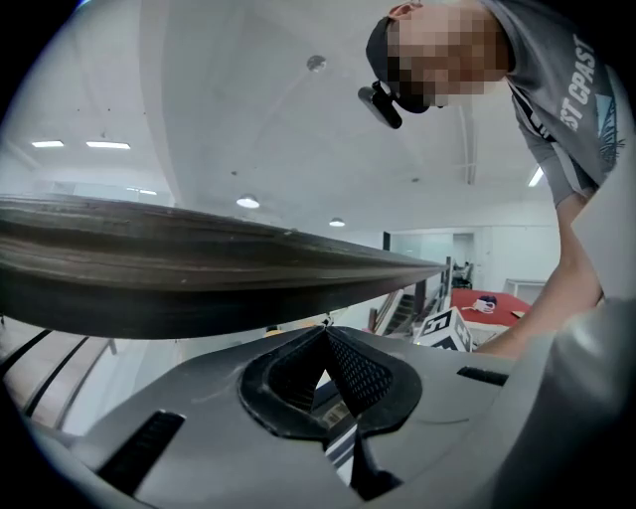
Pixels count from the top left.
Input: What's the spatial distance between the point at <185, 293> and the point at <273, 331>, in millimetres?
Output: 6711 millimetres
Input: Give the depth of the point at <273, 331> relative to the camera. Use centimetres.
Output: 571.5 centimetres
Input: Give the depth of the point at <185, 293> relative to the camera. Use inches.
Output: 5.3 inches
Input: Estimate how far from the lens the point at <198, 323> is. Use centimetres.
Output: 13.3 centimetres
